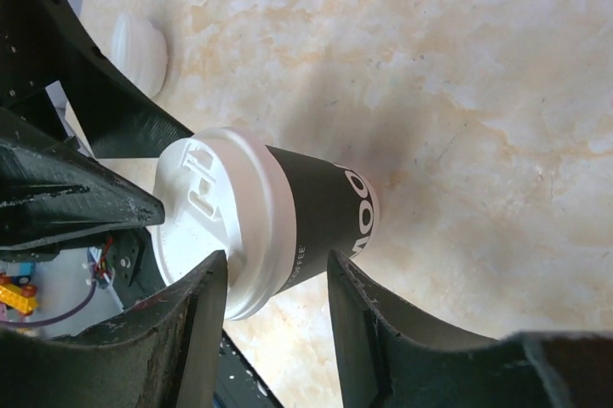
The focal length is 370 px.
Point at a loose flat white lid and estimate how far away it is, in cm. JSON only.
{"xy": [140, 51], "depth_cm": 37.4}
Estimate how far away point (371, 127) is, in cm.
23.8
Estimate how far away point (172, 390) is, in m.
0.072
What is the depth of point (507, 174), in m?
0.187
